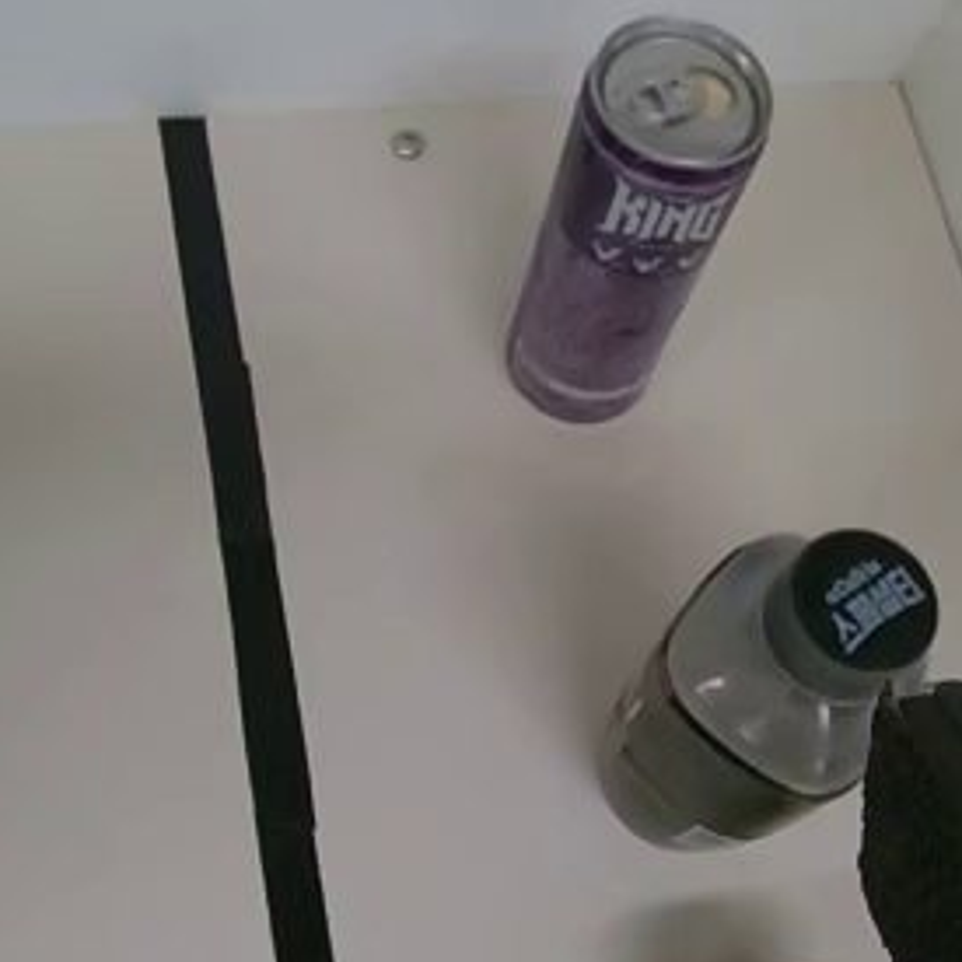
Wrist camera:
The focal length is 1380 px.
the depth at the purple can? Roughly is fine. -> Depth: 16 inches.
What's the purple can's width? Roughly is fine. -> Around 2 inches across.
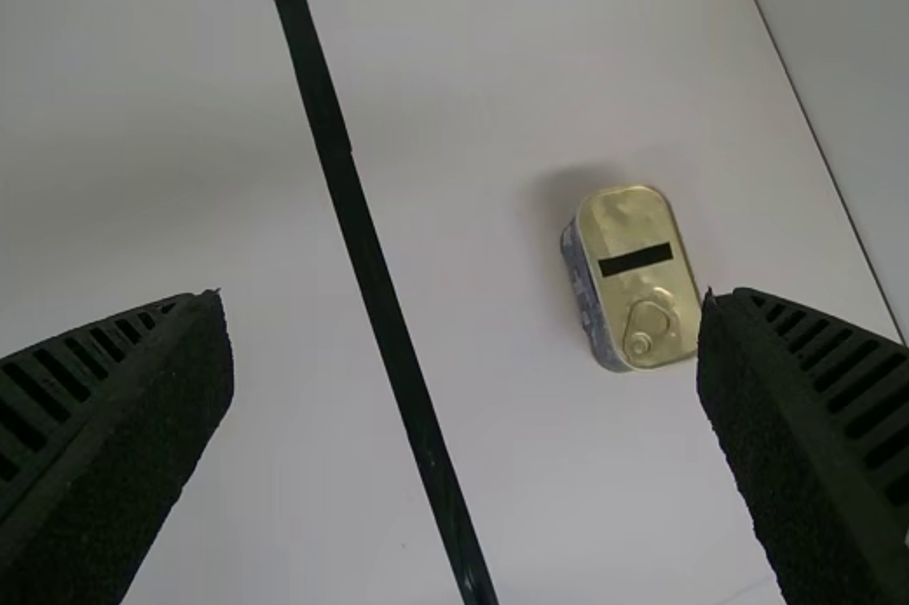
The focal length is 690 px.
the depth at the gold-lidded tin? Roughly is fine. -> Depth: 15 inches.
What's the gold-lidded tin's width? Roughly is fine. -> Around 3 inches across.
